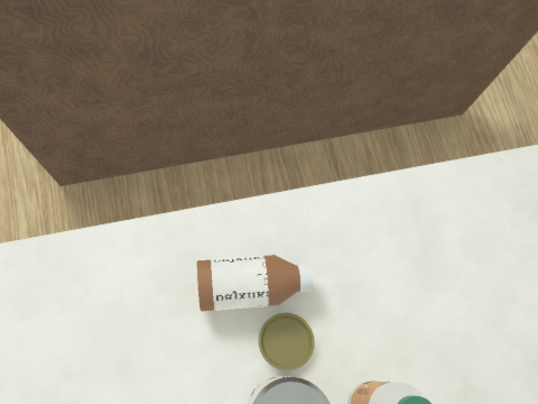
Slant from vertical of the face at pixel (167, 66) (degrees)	0
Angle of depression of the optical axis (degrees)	72
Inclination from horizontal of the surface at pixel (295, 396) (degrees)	0
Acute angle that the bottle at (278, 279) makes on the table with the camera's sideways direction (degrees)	6
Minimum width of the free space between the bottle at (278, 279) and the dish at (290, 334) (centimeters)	1
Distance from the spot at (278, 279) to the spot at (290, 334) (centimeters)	7
